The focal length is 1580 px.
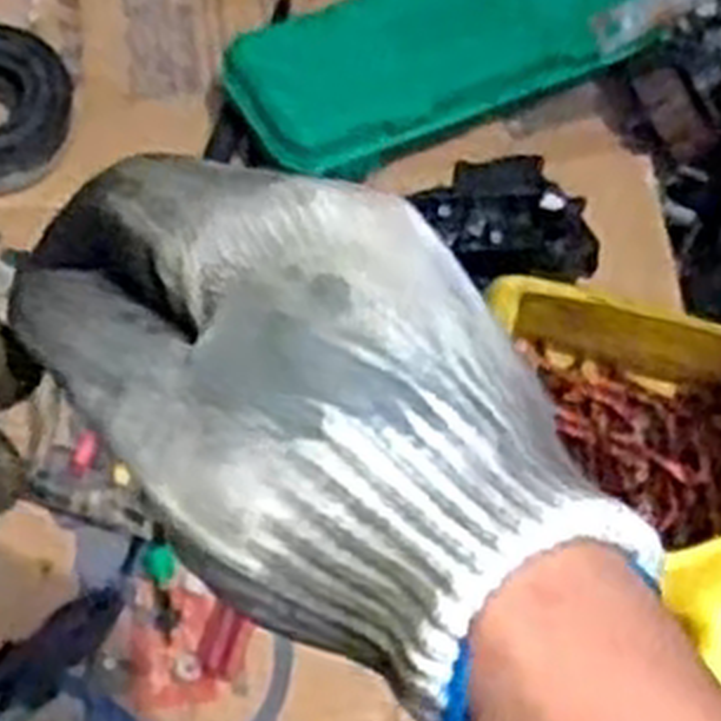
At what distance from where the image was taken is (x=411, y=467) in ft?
0.916

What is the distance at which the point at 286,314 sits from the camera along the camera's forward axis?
28.8cm

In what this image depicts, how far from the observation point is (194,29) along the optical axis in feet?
3.341

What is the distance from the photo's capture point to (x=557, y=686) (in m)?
0.274

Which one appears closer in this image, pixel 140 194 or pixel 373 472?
pixel 373 472

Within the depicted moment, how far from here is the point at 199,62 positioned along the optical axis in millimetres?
1008

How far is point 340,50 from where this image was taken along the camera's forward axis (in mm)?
934

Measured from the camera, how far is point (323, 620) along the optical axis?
287 mm

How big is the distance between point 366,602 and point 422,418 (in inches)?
1.35

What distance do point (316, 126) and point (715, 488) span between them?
304 mm

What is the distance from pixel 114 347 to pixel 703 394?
0.622 metres

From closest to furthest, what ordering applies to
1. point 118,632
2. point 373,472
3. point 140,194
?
point 373,472 → point 140,194 → point 118,632

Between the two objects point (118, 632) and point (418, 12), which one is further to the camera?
point (418, 12)

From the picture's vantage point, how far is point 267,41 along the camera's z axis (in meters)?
0.936

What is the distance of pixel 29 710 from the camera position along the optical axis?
2.636ft

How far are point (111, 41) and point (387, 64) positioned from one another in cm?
19.4

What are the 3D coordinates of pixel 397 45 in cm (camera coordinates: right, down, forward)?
(2.2, -18.8, 94.0)

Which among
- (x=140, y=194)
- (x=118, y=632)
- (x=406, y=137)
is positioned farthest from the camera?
(x=406, y=137)

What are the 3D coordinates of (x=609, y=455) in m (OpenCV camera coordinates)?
(0.137, 0.053, 0.875)

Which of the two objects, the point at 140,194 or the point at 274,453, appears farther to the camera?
the point at 140,194

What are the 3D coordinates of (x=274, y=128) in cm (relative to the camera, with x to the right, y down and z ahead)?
(-5.0, -13.5, 91.5)

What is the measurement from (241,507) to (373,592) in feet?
0.093
